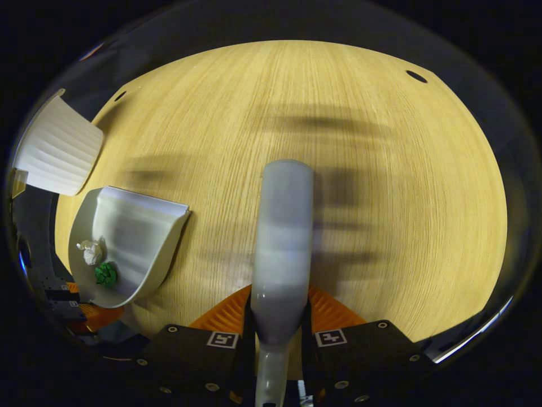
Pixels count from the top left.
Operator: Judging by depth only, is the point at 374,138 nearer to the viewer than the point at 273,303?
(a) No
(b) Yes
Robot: (a) No
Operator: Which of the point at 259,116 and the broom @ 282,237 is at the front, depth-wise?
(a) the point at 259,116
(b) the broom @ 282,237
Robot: (b) the broom @ 282,237
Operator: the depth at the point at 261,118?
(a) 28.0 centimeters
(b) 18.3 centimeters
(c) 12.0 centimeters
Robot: (b) 18.3 centimeters
